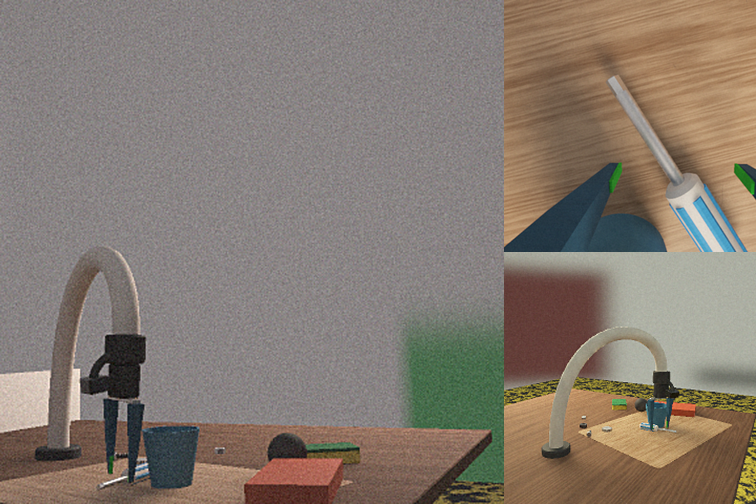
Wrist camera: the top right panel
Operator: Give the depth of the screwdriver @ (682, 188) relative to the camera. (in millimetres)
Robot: Approximately 130 mm.
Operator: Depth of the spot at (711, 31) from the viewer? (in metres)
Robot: Approximately 0.135 m.
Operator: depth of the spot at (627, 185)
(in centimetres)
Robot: Approximately 15.7 cm.
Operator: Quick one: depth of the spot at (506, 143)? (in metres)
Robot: Approximately 0.160 m.
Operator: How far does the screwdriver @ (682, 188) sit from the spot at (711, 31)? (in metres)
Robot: Approximately 0.097 m.
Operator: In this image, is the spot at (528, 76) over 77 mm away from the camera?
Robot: Yes.
